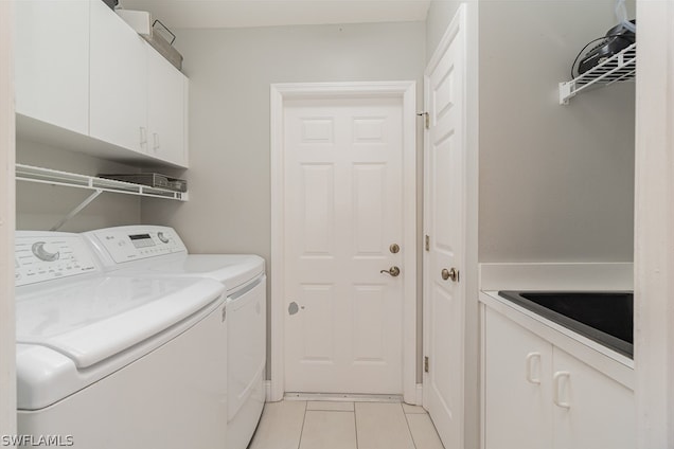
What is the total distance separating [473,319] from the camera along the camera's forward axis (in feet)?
4.34

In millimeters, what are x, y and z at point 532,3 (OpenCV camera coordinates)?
(765, -864, 1221)

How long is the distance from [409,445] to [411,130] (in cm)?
185

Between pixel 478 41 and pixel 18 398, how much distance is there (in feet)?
5.45

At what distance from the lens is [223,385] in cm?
121

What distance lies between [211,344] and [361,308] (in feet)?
4.07

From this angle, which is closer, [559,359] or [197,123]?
[559,359]

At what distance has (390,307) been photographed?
7.02 ft

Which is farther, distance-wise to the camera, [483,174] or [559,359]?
[483,174]

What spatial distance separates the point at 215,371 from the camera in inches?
44.4

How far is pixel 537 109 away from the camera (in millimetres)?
1226

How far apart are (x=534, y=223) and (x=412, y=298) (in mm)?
1005

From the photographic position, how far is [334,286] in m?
2.17

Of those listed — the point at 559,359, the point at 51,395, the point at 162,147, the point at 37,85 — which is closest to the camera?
the point at 51,395

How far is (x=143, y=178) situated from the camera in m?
1.74

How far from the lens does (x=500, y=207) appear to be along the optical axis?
1.24 m

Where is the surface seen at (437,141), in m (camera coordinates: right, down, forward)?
(0.58, -0.48, 1.81)

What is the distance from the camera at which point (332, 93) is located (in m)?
2.11

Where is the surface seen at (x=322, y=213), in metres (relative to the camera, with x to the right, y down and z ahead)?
(-0.10, -0.08, 2.17)

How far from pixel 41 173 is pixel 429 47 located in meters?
2.06

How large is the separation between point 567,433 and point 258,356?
4.67ft

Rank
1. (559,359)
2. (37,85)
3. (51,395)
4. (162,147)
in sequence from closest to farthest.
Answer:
(51,395) < (559,359) < (37,85) < (162,147)
